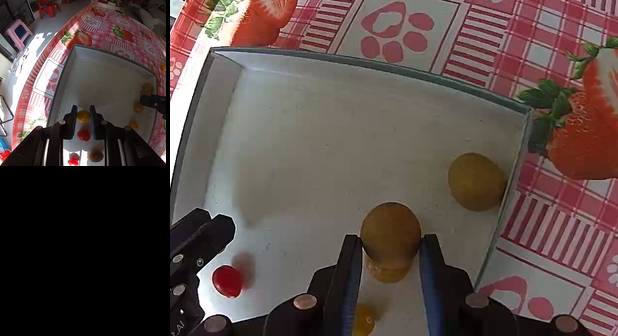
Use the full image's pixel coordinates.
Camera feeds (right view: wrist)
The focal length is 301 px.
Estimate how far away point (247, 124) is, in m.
0.197
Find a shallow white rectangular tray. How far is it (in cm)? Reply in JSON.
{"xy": [280, 138], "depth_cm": 18.5}
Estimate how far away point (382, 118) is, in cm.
16.3
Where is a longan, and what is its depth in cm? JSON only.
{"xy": [389, 229], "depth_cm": 11.4}
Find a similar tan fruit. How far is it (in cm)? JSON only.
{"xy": [476, 181], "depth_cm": 12.6}
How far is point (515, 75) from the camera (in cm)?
14.5
